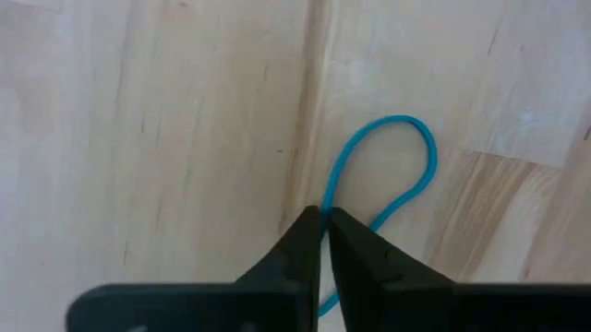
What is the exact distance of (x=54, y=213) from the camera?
0.245 ft

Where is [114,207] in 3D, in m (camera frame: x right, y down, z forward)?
(-0.047, 0.010, 0.075)

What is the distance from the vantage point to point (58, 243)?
0.08 meters

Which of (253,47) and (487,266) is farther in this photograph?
(487,266)

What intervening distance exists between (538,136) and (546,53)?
0.02 metres

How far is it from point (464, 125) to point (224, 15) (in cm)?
6.2

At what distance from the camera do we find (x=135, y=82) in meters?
0.07

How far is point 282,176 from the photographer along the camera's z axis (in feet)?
0.25

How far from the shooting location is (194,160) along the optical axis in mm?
72

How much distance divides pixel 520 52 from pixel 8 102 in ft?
0.38

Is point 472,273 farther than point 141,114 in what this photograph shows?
Yes

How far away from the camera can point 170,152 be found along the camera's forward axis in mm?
71

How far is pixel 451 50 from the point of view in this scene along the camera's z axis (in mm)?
67

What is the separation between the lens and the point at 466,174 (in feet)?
0.26

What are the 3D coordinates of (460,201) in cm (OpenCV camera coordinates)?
(4.4, 0.9, 8.1)

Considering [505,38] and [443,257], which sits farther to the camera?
[443,257]

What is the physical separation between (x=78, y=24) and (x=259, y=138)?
43 mm
